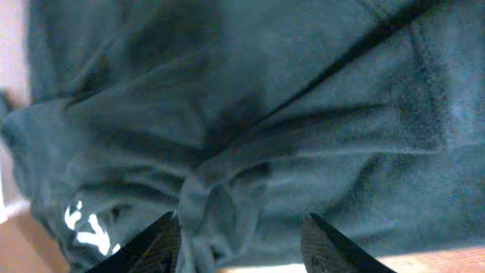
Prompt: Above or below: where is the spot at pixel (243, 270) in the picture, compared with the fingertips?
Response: In the picture, the spot at pixel (243, 270) is below the fingertips.

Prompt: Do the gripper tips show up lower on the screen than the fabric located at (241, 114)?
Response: Yes.

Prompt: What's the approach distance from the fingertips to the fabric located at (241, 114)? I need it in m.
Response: 0.086 m ahead.

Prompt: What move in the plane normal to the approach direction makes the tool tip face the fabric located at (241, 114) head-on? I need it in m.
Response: Roughly 0.000 m right and 0.015 m up.

